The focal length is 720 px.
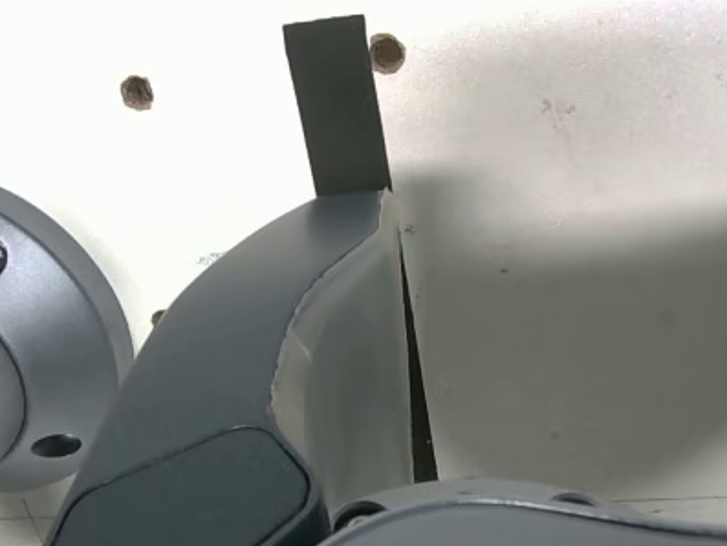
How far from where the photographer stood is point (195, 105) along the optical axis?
0.594 ft

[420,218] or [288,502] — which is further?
[420,218]

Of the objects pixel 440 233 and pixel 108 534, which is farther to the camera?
pixel 440 233

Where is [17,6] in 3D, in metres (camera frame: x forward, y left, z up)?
(0.176, 0.085, 0.065)

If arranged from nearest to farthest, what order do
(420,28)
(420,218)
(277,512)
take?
1. (277,512)
2. (420,28)
3. (420,218)

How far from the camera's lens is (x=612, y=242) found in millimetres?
182

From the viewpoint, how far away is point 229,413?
0.256 feet

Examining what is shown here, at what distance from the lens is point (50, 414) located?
0.675ft

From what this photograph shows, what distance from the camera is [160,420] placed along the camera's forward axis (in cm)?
7.9

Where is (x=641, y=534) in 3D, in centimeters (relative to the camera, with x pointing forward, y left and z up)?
(5.6, -2.2, -2.1)

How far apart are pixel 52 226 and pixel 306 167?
74 mm

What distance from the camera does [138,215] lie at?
0.643 feet

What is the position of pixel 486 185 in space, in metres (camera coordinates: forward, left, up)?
(0.180, -0.031, 0.022)

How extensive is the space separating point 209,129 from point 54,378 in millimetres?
83

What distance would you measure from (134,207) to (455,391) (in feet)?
0.339

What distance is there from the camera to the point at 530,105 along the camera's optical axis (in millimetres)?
170

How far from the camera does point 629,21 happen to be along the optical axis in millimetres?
159

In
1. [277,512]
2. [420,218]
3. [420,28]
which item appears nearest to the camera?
[277,512]

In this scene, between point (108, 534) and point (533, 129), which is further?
point (533, 129)

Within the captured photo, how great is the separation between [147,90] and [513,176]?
95 mm

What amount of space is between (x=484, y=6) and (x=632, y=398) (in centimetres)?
11.5

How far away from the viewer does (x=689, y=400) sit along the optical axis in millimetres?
198

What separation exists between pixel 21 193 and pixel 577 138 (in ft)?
0.488
